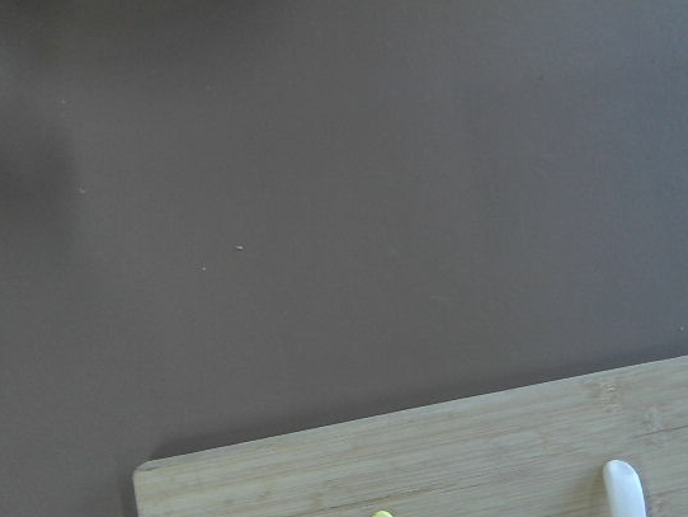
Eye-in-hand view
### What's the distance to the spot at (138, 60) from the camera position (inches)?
13.5in or so.

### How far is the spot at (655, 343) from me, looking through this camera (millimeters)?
Somewhere near 325mm.

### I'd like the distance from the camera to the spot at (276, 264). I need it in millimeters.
Roughly 329mm from the viewpoint.

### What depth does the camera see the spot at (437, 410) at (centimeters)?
It's about 30.4cm away.

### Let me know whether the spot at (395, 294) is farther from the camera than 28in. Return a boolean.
false

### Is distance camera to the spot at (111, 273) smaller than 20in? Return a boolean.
true

